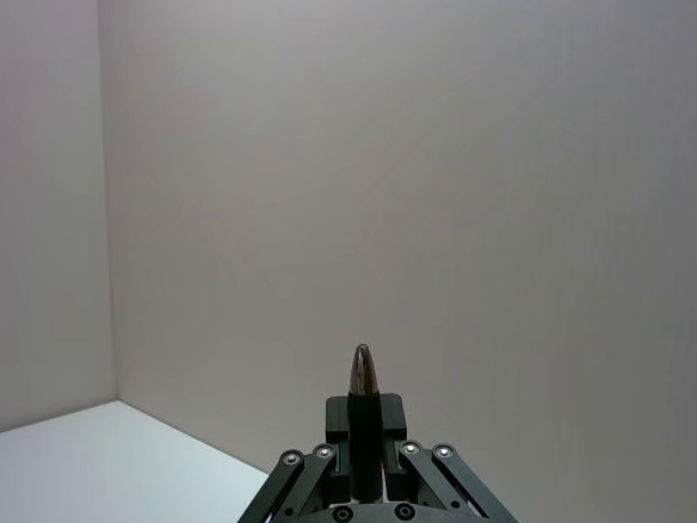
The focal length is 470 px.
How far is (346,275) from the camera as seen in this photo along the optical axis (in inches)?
19.23

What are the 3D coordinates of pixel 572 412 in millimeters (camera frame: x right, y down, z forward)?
(171, 115, 354)

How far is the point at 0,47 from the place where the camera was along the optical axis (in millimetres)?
605

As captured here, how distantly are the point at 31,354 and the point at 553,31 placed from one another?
0.761 m

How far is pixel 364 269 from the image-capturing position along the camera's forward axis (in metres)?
0.473

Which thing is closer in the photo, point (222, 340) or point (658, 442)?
point (658, 442)

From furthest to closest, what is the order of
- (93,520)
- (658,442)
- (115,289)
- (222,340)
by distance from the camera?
(115,289), (222,340), (93,520), (658,442)

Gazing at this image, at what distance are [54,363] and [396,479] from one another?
742mm

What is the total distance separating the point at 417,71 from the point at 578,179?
0.563ft

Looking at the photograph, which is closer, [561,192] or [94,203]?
[561,192]

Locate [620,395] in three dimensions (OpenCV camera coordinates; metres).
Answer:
(0.195, 0.096, 0.332)

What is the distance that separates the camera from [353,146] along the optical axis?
1.541 feet

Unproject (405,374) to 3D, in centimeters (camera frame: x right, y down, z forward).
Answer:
(5.5, 10.9, 45.1)

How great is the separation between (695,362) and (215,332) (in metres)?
0.526

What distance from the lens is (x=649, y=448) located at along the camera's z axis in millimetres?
322

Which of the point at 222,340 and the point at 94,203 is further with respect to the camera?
the point at 94,203

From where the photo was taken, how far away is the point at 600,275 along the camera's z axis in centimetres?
33.6

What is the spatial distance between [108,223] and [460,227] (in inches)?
23.47

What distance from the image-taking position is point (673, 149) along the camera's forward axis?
0.304 meters

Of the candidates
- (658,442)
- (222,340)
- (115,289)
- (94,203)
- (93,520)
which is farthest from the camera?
(115,289)

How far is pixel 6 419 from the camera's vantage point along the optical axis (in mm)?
662

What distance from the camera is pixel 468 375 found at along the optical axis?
0.409 metres

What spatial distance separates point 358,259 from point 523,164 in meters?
0.184
